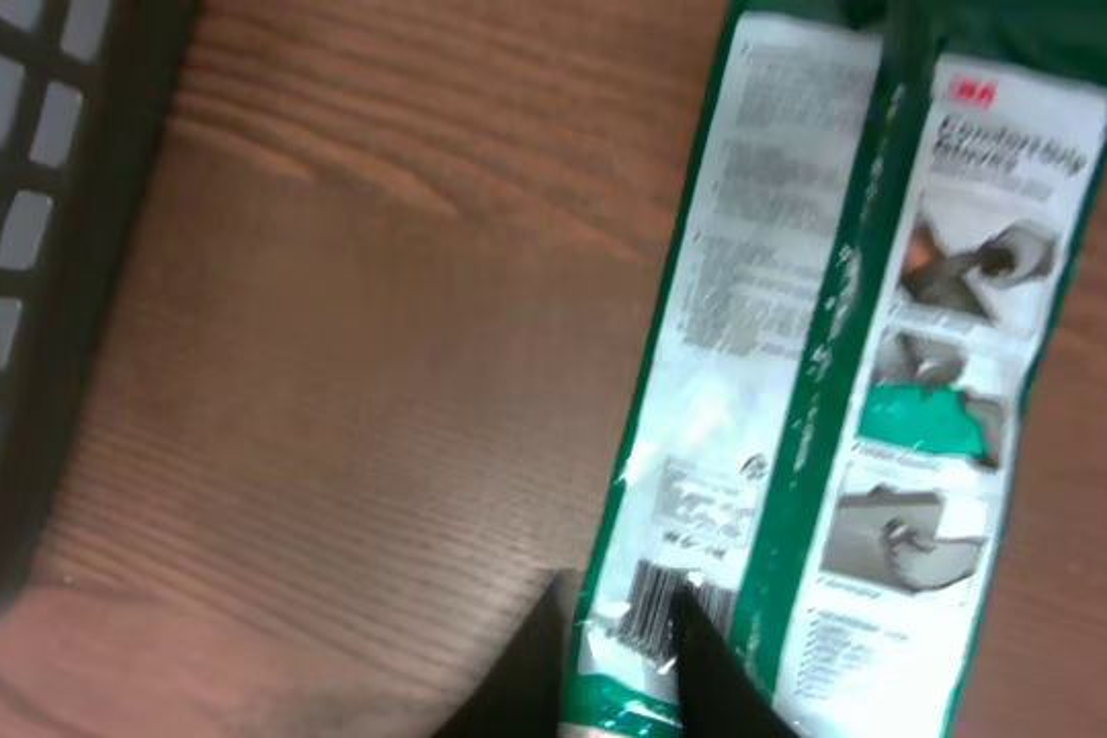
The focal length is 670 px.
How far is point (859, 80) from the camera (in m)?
0.23
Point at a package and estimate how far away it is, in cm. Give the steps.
Pixel: (903, 154)
Opposite edges: (657, 312), (1023, 404)
Apparent span = sqrt((1023 - 657)^2 + (404 - 312)^2) = 377 px
Actual span ≈ 12.7 cm
Depth = focal length * actual span / apparent span = 670 * 12.7 / 377 = 22.6 cm
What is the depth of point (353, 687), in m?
0.26
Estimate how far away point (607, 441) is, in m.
0.25
